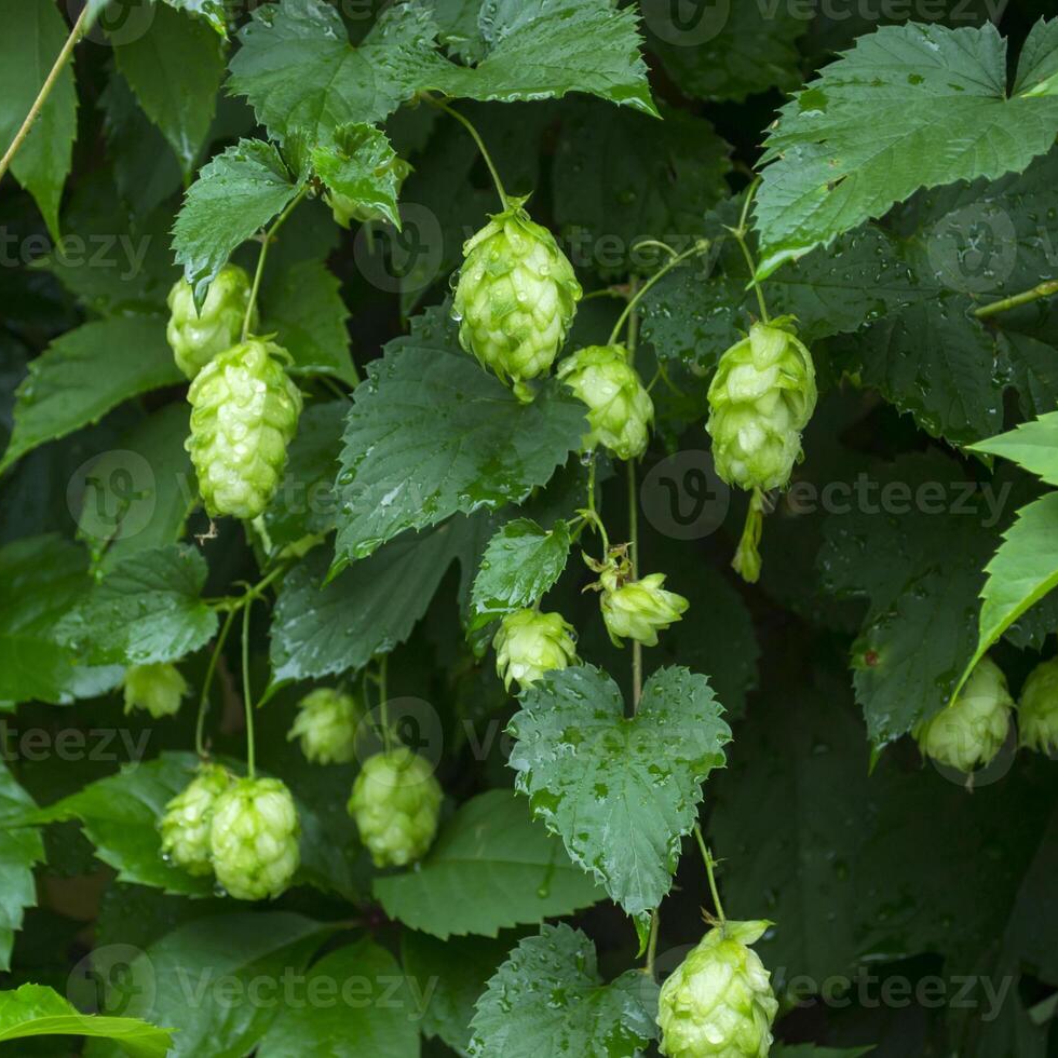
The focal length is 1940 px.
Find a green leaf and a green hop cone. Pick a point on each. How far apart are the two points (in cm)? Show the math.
Green leaf: pixel (928, 129), depth: about 37.8 cm
Green hop cone: pixel (514, 297), depth: about 39.6 cm
Offset in the image plane: about 8.6 cm
Depth offset = 39.6 - 37.8 = 1.8 cm
Straight-line distance = sqrt(offset in the image plane^2 + depth offset^2) = sqrt(8.6^2 + 1.8^2) = 8.8 cm
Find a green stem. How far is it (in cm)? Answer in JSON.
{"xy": [1044, 290], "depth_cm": 41.8}
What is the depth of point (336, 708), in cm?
50.0
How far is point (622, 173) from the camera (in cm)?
49.6
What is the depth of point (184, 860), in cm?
46.3
